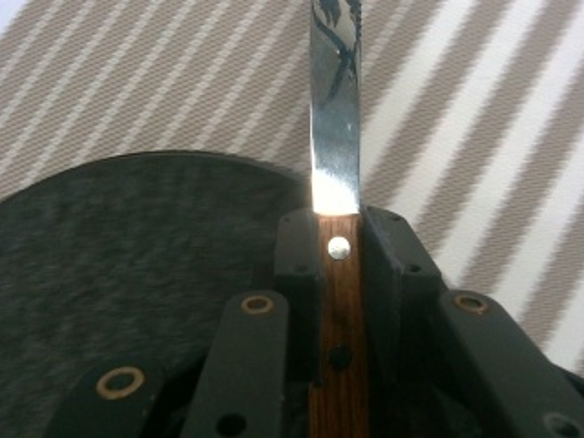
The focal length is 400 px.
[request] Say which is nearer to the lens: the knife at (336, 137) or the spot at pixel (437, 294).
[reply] the spot at pixel (437, 294)
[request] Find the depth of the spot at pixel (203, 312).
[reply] 13.0 cm
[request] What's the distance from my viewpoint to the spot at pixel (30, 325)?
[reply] 13.2 cm
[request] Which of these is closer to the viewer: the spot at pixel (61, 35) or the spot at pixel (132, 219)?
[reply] the spot at pixel (132, 219)
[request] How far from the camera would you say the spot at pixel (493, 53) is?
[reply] 14.7 cm
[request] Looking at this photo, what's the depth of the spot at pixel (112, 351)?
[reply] 13.2 cm
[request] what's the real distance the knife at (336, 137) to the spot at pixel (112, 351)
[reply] 10.1 cm
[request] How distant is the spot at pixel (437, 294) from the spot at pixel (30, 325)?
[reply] 12.9 cm
